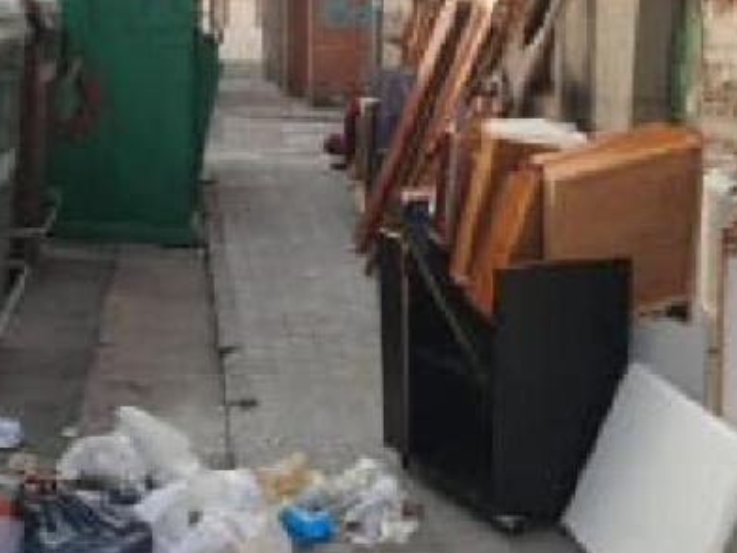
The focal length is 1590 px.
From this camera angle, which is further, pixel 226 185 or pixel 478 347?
pixel 226 185

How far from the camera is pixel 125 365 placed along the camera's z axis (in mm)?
7998

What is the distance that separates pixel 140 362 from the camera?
8100 mm

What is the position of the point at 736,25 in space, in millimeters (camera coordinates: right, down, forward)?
(1634, -1116, 7059)

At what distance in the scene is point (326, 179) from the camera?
15561 millimetres

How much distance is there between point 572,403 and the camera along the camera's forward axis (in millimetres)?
5361

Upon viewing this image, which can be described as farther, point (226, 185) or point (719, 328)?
point (226, 185)

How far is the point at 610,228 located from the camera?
5434 mm

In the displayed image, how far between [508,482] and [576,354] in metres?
0.49

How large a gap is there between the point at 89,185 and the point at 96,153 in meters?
0.24

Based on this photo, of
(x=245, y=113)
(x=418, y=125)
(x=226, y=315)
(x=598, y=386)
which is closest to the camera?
(x=598, y=386)

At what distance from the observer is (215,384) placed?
7.68 meters

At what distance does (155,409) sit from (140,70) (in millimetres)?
4535

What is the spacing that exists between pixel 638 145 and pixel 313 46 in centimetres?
2263

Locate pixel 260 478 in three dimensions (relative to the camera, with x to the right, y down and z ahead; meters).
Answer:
(-0.39, 0.74, 5.82)

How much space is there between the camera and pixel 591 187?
5.36m

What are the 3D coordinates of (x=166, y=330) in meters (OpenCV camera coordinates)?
(-1.11, 0.30, 8.92)

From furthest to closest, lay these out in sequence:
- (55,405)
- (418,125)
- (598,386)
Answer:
(418,125) > (55,405) > (598,386)

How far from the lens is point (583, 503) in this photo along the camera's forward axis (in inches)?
207

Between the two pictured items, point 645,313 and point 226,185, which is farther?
point 226,185

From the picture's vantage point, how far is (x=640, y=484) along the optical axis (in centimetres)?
486

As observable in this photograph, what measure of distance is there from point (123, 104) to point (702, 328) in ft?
22.3

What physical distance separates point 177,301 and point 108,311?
0.54m
